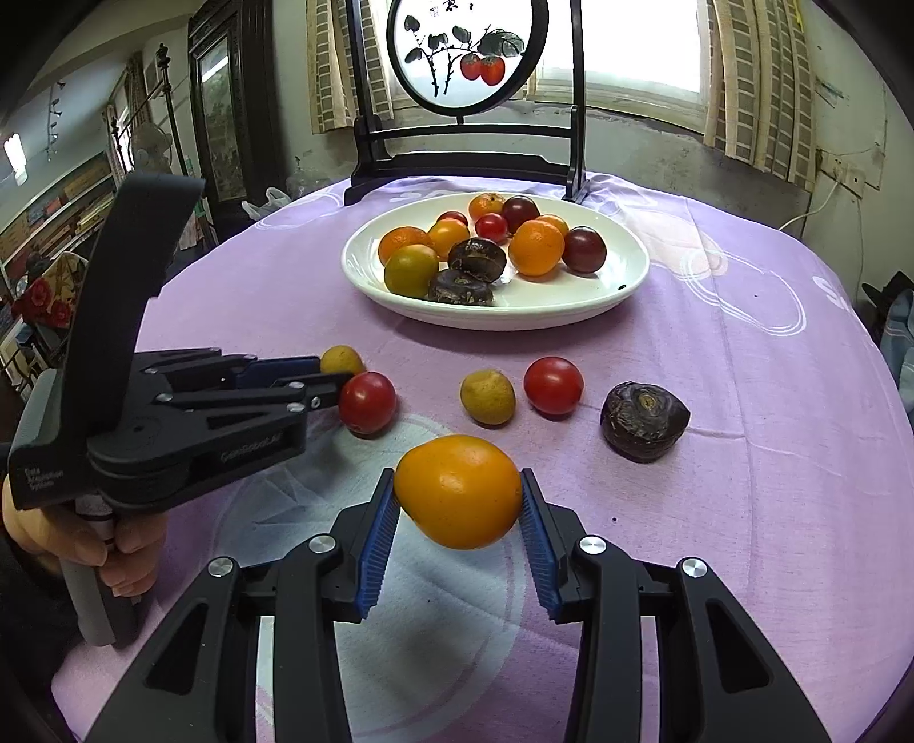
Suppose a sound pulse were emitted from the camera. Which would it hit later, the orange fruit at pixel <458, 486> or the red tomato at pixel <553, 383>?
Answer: The red tomato.
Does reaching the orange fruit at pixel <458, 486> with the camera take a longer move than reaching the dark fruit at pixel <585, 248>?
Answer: No.
